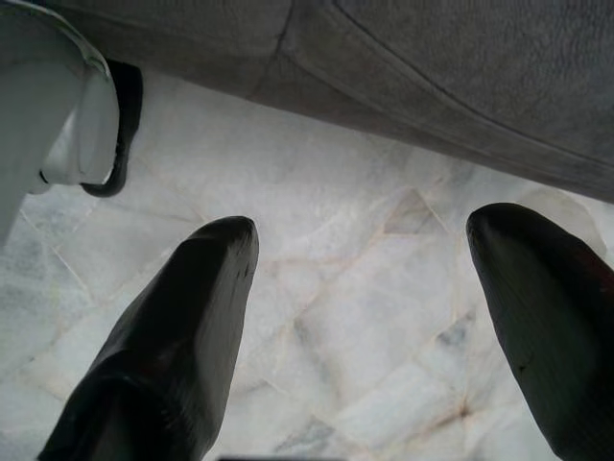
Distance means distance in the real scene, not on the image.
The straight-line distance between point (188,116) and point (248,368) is 45.9 cm.
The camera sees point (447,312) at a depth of 81.3 cm.
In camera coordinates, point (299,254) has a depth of 67.6 cm.
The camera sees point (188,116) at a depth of 55.2 cm.
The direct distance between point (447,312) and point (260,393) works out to 42.0 cm.
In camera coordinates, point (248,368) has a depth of 71.5 cm.
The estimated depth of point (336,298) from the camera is 73.3 cm.
